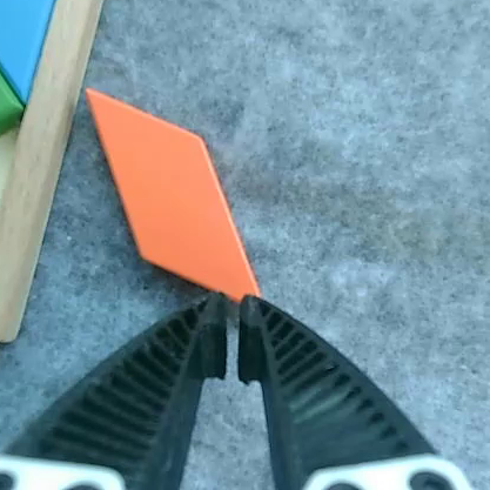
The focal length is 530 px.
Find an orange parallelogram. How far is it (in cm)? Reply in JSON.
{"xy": [173, 194], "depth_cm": 13.5}
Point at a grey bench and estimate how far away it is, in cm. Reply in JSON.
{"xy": [434, 102], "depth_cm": 15.8}
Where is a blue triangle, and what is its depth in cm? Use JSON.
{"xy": [17, 14], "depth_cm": 14.4}
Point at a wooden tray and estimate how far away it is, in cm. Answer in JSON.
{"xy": [44, 150], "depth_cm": 13.9}
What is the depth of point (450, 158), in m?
0.155
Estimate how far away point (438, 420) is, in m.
0.141
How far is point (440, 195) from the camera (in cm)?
15.3
